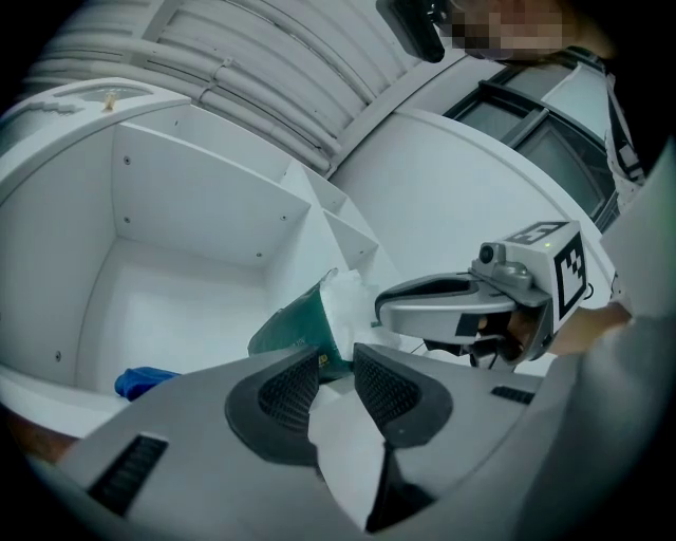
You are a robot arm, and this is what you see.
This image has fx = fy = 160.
Of the spot at (x=375, y=411) and the spot at (x=357, y=191), which lies nearer to the camera? Closer: the spot at (x=375, y=411)
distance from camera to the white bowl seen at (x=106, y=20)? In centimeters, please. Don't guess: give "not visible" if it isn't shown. not visible
For this image, determine the depth of the white upright divider seen at (x=316, y=228). In centimeters, please. Don't guess: give "not visible" if it isn't shown. I'd say 29.1 centimetres.
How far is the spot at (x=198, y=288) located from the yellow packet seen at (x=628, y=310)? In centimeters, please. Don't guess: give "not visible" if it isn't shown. not visible
How much is the distance from the spot at (x=307, y=259) to the spot at (x=293, y=222)? In centimeters, please. About 10.3 centimetres.
